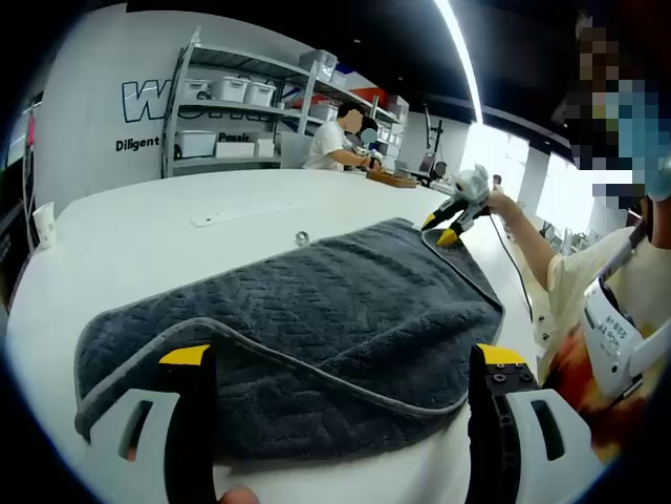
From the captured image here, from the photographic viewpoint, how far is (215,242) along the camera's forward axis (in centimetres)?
30.9

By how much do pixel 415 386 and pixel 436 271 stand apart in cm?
23.5

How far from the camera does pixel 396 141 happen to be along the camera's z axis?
445.6 cm

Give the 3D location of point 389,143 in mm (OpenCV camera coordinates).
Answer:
(1062, -2341, 4324)

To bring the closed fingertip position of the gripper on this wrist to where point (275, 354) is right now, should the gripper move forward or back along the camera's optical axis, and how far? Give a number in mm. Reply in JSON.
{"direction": "forward", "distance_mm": 33}

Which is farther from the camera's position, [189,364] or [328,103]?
[328,103]

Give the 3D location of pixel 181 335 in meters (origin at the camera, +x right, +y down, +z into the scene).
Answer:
(-0.134, 0.070, 0.143)

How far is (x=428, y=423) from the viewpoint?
0.396 feet

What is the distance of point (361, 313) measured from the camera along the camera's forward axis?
229mm

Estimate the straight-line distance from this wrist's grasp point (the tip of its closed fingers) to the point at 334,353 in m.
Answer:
0.062

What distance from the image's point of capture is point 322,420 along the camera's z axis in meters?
0.118

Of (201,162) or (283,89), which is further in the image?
(283,89)

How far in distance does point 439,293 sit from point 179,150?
2.380 meters

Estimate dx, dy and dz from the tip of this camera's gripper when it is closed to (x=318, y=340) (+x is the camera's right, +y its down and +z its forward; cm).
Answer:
(-1.7, 2.8, 6.1)

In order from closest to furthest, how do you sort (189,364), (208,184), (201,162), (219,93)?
(189,364)
(208,184)
(219,93)
(201,162)

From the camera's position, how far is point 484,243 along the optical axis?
0.618 m

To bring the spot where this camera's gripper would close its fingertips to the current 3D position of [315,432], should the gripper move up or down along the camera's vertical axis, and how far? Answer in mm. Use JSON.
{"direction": "down", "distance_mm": 66}

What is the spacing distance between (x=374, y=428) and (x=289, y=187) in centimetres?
74.7

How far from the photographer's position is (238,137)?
2337mm

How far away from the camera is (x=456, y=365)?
0.175 m

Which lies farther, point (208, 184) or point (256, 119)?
point (256, 119)

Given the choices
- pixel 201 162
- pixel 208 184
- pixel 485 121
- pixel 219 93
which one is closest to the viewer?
pixel 208 184

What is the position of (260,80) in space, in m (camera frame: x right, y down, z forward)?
(-1.036, -2.226, 2.116)

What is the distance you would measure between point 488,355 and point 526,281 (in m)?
0.506

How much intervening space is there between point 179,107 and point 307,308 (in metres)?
2.305

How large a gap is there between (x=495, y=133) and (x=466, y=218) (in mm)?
5803

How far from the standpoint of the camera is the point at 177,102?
112.2 centimetres
